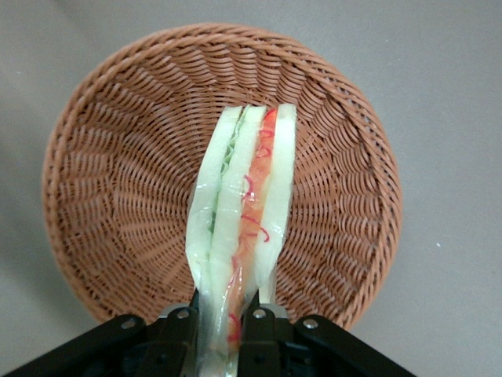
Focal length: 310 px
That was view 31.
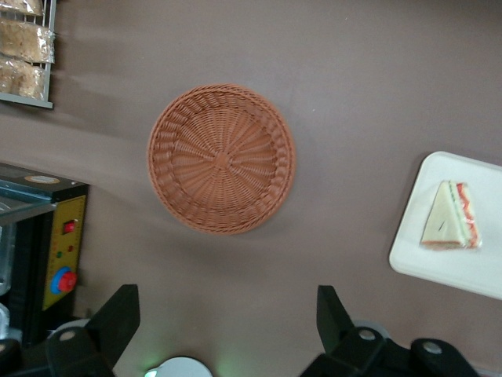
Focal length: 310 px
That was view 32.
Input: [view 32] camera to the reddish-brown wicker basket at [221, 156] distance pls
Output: ~25.0 inches
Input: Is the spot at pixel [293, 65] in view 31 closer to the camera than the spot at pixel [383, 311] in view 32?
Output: Yes
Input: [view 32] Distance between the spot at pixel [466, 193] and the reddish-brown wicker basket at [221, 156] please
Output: ~19.9 inches
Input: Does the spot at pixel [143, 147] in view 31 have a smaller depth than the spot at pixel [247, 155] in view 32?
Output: Yes
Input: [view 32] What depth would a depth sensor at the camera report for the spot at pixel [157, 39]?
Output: ~24.3 inches
